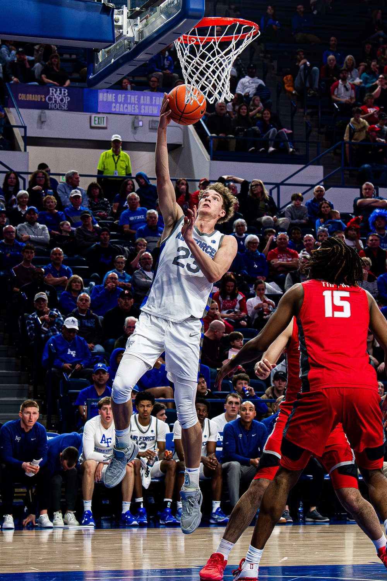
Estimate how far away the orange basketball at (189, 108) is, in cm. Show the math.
Opposite edges: (184, 84), (184, 125)
True size ≈ 30.0 cm
Size in pixels = 125 - 84 = 41 px
Focal length ≈ 760 px
Distance = focal length · true size / size in pixels = 760 · 30.0 / 41 = 556.1 cm
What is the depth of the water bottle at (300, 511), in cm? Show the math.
Opposite edges: (300, 500), (300, 522)
True size ≈ 28.3 cm
Size in pixels = 522 - 500 = 22 px
Distance = focal length · true size / size in pixels = 760 · 28.3 / 22 = 977.6 cm
